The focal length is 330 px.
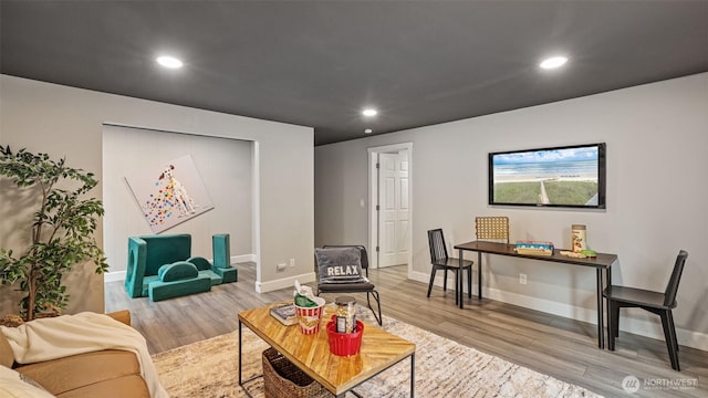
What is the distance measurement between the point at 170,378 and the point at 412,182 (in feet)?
12.1

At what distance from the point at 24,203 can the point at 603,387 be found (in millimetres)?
4582

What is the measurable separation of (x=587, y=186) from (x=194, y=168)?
5746 millimetres

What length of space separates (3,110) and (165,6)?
82.7 inches

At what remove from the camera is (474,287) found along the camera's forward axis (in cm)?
415

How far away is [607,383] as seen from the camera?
7.38 feet

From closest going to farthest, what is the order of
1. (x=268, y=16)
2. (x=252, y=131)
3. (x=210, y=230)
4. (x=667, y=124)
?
(x=268, y=16) < (x=667, y=124) < (x=252, y=131) < (x=210, y=230)

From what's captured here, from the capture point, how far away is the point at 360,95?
10.4 ft

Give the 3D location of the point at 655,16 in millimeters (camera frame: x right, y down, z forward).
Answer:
(1621, -985, 1758)

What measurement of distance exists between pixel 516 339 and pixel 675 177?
6.35 ft

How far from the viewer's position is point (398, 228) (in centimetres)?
602

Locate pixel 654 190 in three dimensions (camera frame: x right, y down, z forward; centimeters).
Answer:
(264, -7, 288)

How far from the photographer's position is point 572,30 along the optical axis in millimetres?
1910

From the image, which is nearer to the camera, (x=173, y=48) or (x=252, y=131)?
(x=173, y=48)

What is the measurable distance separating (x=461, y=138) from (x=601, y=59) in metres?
1.98

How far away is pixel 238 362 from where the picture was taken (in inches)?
94.3

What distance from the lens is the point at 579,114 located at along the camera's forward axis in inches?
129

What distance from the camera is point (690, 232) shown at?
2719 millimetres

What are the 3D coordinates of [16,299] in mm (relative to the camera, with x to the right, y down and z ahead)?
(-2753, 815, 2662)

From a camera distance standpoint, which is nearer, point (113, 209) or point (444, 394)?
point (444, 394)

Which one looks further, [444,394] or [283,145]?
[283,145]

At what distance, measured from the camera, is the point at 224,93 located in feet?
10.2

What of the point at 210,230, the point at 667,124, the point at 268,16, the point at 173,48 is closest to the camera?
the point at 268,16
